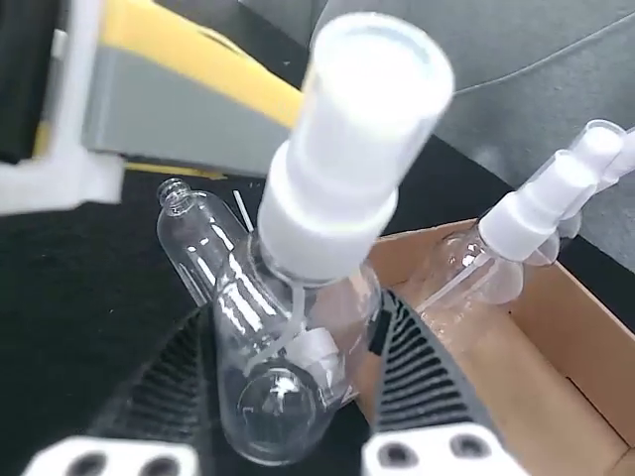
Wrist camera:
Q1. which is nearer, the surface at column 205, row 92 or the capped bottle near column 289, row 328
A1. surface at column 205, row 92

Q2. What is the depth value of the surface at column 102, row 63 in cm? Digits only.
A2. 6.6

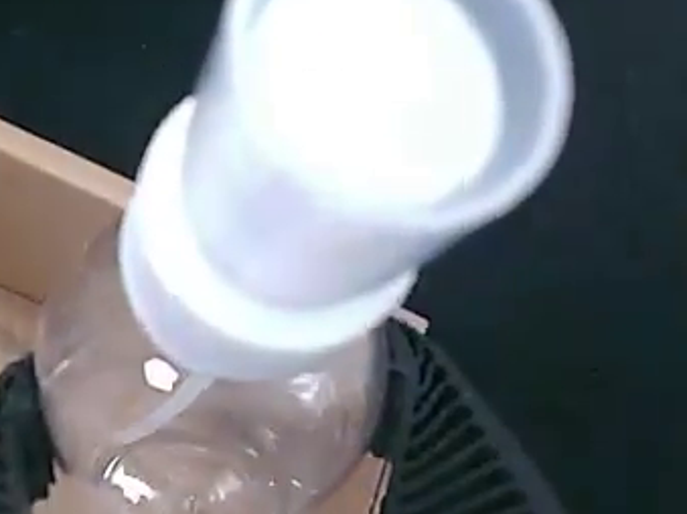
Q3. which is nearer, the surface at column 292, row 434 or the surface at column 598, row 395
A3. surface at column 292, row 434

Q4. What is the depth value of the surface at column 430, row 132 in cm? Digits only.
A4. 6.3

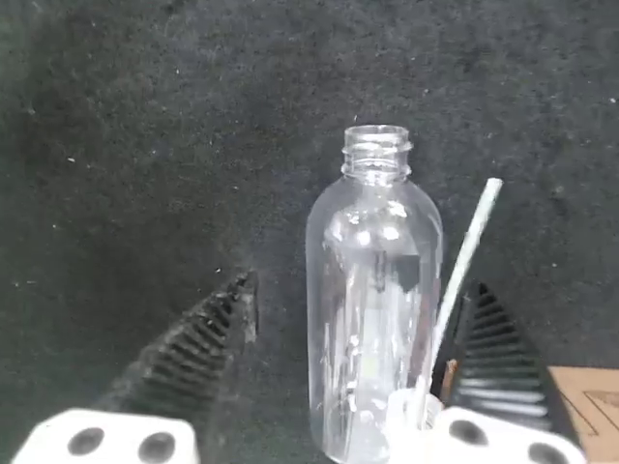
Q5. which is nearer, the surface at column 566, row 356 or the surface at column 542, row 374
A5. surface at column 542, row 374

Q6. What is the depth value of the surface at column 297, row 266 in cm? Digits only.
A6. 16.3

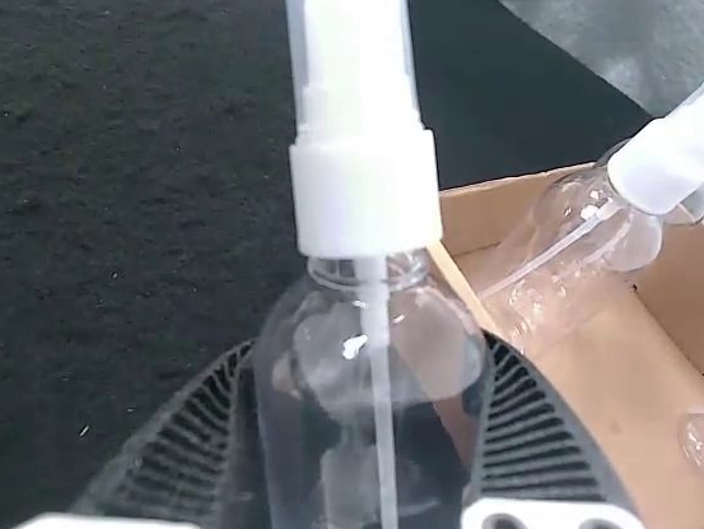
Q7. which is nearer, the surface at column 540, row 250 or the surface at column 606, row 338
A7. surface at column 540, row 250

Q8. What is the depth value of the surface at column 372, row 0 in cm? Digits only.
A8. 9.4

